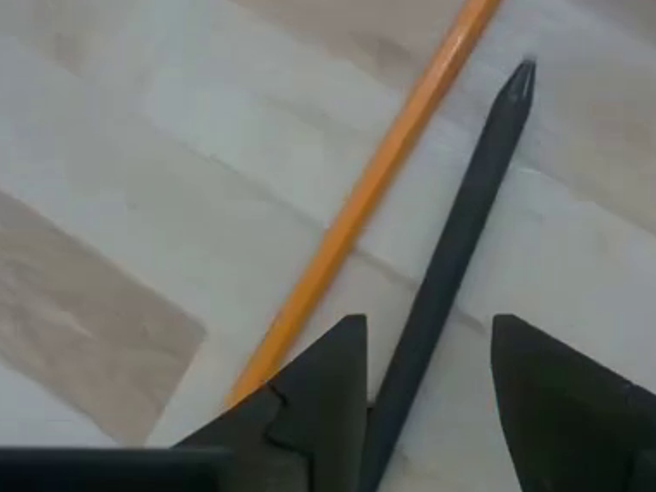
camera range to the orange pencil near <384, 167> (centimeters): 15.4
dist the spot at <345, 279> to the black pen near <448, 270> (centimeters): 3.0
the orange pencil near <384, 167> to the table near <30, 200> dist (centimeters): 11.4
d(the spot at <272, 112>, the spot at <55, 159>) (centimeters): 7.2
